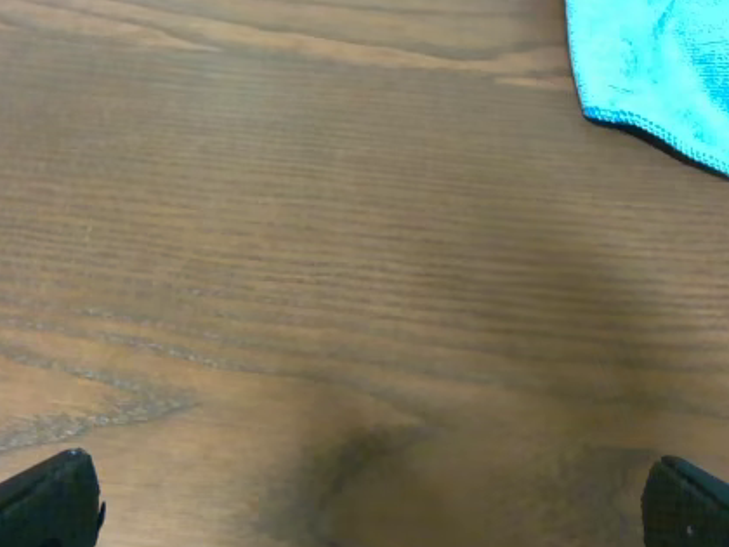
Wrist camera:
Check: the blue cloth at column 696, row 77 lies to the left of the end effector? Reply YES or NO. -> NO
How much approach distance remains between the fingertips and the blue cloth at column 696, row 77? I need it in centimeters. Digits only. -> 22.3
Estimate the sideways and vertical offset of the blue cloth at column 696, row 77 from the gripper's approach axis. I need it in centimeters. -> 16.2 right, 5.4 up
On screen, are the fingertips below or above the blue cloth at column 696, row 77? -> below
